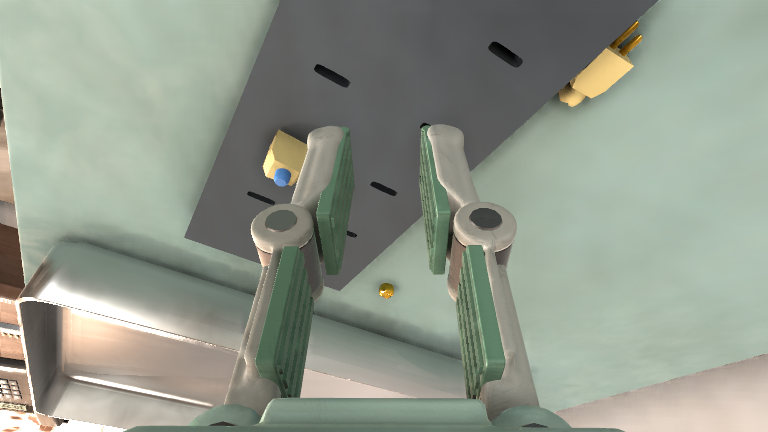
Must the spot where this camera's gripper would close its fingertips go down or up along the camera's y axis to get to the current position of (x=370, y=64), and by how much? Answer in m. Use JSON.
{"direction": "up", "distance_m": 0.050}

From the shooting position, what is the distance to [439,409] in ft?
0.198

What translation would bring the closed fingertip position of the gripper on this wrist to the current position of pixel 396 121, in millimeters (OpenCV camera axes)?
(5, -31, 54)

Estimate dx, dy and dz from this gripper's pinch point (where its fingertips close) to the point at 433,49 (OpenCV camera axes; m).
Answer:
(0.018, -0.053, 0.027)

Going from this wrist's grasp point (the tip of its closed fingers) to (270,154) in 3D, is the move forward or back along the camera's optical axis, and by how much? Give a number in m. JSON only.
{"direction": "forward", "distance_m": 0.053}

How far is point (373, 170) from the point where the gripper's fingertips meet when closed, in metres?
0.079

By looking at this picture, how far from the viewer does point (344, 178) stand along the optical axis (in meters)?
0.131

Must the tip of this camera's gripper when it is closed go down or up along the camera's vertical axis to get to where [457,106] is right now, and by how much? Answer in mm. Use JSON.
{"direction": "up", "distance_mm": 36}

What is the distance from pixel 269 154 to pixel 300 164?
0.014 meters

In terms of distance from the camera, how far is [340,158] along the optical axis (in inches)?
4.94

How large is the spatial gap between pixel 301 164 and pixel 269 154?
0.048ft

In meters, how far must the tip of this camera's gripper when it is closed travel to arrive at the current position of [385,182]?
0.084

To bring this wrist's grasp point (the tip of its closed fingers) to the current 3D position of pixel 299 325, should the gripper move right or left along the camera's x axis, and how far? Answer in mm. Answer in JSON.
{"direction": "left", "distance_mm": 19}

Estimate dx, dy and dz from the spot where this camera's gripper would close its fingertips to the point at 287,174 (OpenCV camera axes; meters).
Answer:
(-0.043, -0.008, 0.053)

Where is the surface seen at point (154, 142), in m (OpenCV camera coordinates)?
(-0.125, -0.040, 0.232)

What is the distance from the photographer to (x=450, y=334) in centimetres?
39.4

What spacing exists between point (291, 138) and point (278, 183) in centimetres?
2.4

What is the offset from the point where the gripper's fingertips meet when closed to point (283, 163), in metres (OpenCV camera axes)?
(-0.045, -0.012, 0.052)

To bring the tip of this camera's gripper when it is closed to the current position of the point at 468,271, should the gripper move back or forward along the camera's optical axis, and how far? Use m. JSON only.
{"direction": "back", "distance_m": 0.042}

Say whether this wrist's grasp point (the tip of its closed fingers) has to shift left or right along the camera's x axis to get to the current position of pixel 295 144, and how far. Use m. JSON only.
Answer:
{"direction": "left", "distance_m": 0.042}
